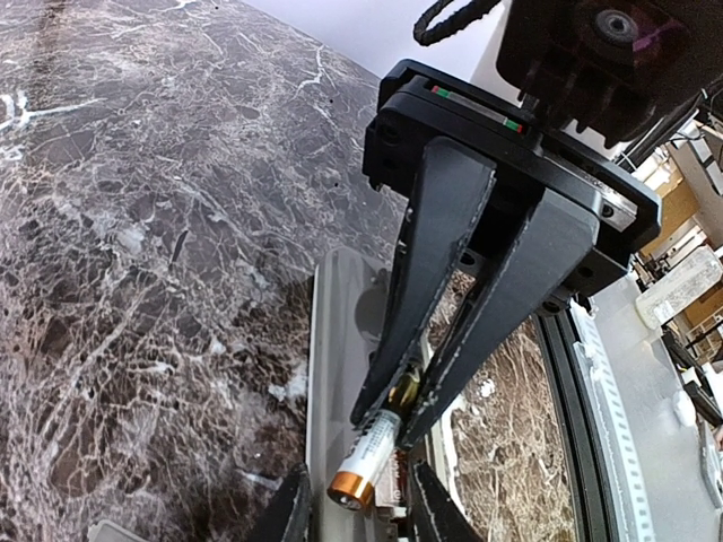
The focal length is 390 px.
the spot at pixel (53, 80) vs the spot at pixel (580, 204) nearer: the spot at pixel (580, 204)
the spot at pixel (282, 268) observed depth: 16 centimeters
the spot at pixel (594, 176) depth estimate: 10 centimeters
which farther the spot at pixel (495, 337) vs the spot at pixel (348, 302): the spot at pixel (348, 302)
real distance the spot at pixel (594, 176) to the spot at pixel (282, 268): 12 centimeters
range the spot at pixel (53, 80) to the spot at pixel (348, 302): 20 centimeters
the spot at pixel (505, 304) depth: 9 centimeters
